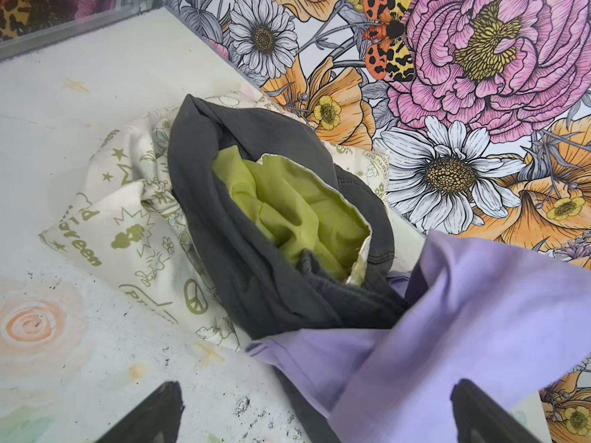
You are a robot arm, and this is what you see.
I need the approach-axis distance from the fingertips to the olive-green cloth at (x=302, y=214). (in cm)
16.9 cm.
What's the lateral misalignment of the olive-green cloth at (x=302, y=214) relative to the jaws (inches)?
0.5 in left.
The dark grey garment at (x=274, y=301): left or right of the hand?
Left.
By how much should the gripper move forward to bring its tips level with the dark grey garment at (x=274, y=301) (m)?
0.125 m.
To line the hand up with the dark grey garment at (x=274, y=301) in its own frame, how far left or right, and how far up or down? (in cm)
3.4 cm left and 5.9 cm down.
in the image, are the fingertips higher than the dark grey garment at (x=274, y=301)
No.
